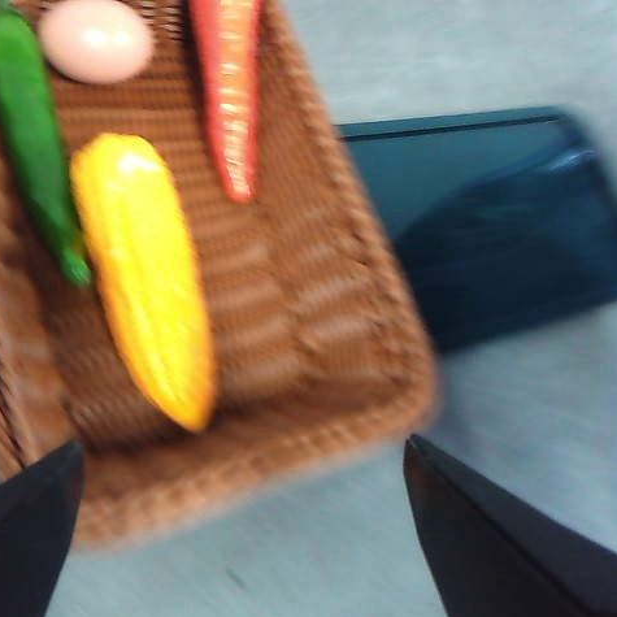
Prompt: If the camera stays put, does the corn need to go right or left to end up horizontally centred? Return JSON.
Response: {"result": "right"}

Prompt: Moving the brown wicker basket at 324,357 horizontally to reach the corn: right or left? Return JSON.
Response: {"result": "left"}

Prompt: Horizontally in the photo, is the path from the green vegetable to the brown wicker basket at 324,357 to the right or to the left? Return JSON.
Response: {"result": "right"}

Prompt: Should the pinkish egg be moved right or left so that it lands in the horizontal middle of the photo? Return JSON.
Response: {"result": "right"}

Prompt: Can you confirm whether the corn is narrower than 0.08 m? Return JSON.
Response: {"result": true}

